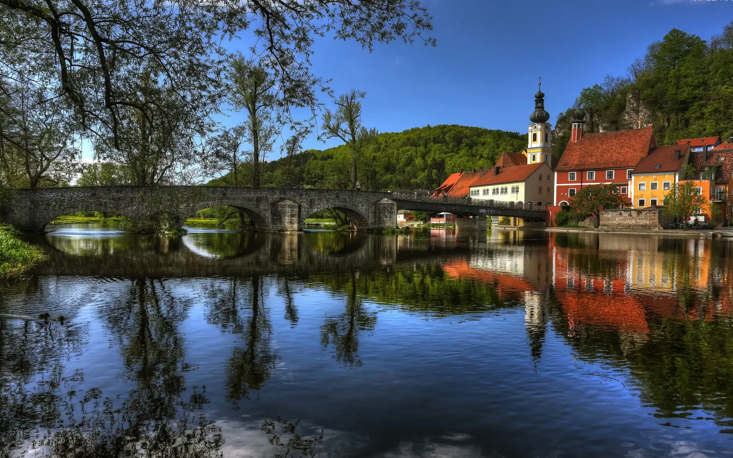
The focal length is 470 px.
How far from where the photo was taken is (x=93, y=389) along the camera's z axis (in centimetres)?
658

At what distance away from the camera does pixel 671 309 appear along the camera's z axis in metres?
12.0

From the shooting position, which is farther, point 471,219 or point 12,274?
point 471,219

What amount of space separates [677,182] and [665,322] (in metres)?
59.8

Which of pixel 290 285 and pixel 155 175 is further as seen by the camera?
pixel 290 285

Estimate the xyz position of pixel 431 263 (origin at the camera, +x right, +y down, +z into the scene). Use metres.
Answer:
(3.17, 1.68, 23.09)

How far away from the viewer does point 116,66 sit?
8854mm

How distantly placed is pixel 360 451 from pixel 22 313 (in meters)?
9.72

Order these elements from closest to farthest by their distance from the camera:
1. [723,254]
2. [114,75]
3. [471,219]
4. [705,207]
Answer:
[114,75], [723,254], [705,207], [471,219]

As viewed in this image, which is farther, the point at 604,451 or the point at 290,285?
the point at 290,285

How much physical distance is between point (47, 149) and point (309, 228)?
191 ft

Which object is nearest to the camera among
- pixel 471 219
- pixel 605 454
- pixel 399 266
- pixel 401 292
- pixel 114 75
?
pixel 605 454

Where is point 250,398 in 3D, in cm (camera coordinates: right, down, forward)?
(-156, 227, 637)

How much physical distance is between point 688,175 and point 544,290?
191 feet

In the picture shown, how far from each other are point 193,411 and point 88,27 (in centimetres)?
682

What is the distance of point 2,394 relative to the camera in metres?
6.38

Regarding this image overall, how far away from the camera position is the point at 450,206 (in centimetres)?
6281

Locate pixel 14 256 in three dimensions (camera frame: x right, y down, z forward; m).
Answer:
(-12.89, 1.01, 17.33)

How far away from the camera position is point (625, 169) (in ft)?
219

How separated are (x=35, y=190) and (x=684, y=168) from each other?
233 ft

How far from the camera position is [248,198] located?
151ft

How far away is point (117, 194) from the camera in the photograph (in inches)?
1546

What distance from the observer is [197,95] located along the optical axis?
8.78 m
